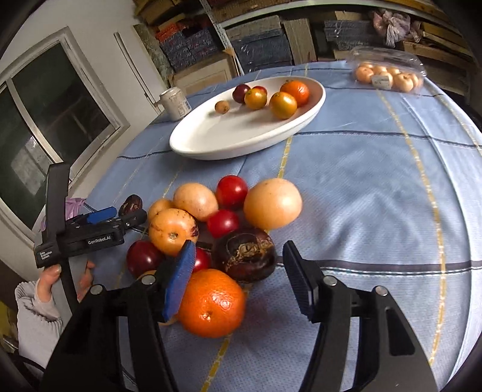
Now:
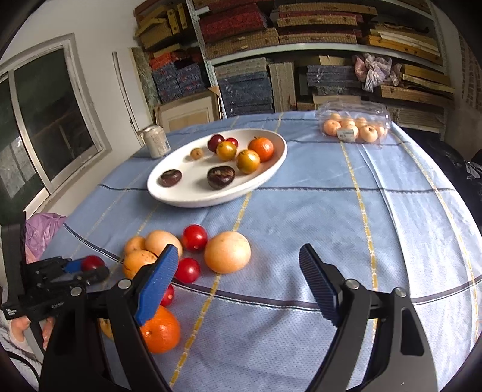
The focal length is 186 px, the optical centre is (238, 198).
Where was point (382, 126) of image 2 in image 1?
[416, 76]
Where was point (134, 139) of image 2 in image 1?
[151, 110]
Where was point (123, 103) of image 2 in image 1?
[134, 79]
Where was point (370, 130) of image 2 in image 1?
[405, 78]
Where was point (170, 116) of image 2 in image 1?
[186, 84]
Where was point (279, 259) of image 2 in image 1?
[339, 210]
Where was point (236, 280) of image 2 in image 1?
[288, 237]
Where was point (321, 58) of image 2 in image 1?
[337, 13]
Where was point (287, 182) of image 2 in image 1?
[330, 126]
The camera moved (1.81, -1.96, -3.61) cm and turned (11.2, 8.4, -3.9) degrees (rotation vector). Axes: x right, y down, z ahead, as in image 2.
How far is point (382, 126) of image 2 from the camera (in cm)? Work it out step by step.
In image 1: (416, 76)
Lens distortion: too large to triangulate
Depth ≈ 27.5 cm
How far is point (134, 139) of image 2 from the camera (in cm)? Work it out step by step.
In image 1: (151, 110)
Lens distortion: too large to triangulate
Depth ≈ 137.7 cm
